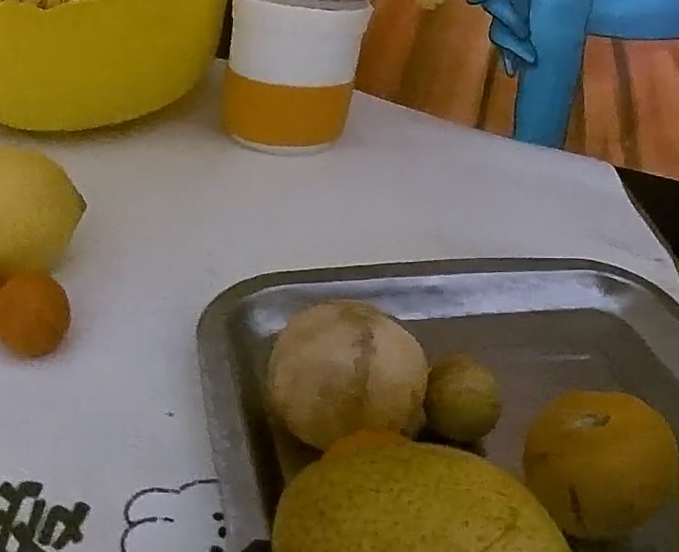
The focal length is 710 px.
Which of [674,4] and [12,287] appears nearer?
[12,287]

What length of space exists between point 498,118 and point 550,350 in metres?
0.54

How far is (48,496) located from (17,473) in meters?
0.01

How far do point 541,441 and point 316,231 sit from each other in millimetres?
178

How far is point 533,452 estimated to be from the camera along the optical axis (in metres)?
0.19

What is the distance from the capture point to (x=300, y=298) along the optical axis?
10.60 inches

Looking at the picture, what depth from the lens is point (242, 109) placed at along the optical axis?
1.327 feet

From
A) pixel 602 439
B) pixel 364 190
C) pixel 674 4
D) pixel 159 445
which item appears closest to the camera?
pixel 602 439

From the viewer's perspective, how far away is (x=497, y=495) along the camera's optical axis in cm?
12.1

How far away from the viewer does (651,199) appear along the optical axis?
798mm

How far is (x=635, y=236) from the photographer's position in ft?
1.32

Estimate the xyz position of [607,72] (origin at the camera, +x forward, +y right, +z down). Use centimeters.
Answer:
(72.1, 28.7, -23.3)

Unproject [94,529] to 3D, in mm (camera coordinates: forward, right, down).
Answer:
(177, -69, 67)

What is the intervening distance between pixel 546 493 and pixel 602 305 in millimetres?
141

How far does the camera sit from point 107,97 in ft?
1.24

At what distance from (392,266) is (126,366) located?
113 mm

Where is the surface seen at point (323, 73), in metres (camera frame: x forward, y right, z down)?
(0.393, -0.011, -0.116)

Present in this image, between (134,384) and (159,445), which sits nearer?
(159,445)

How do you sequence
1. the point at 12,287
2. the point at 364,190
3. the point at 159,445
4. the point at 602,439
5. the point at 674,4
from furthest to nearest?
the point at 674,4 → the point at 364,190 → the point at 12,287 → the point at 159,445 → the point at 602,439

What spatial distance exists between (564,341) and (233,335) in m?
0.13

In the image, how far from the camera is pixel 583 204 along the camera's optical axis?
42.8 centimetres

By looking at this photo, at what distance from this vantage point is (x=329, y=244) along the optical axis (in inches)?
13.03

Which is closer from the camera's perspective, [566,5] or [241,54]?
[241,54]
